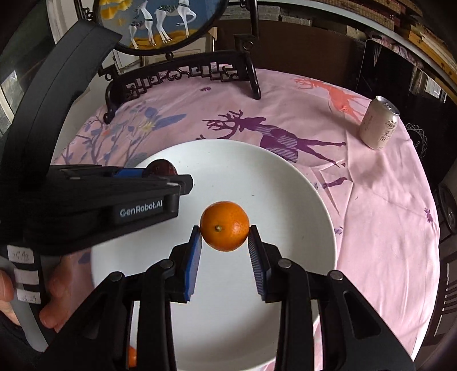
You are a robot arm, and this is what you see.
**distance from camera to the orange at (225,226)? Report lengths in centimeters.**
About 10.0 centimeters.

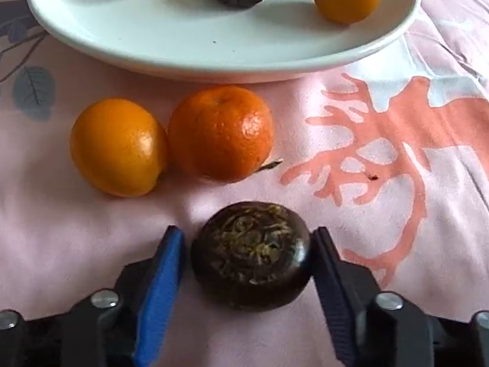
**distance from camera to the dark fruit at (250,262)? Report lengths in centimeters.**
About 10.3 centimeters.

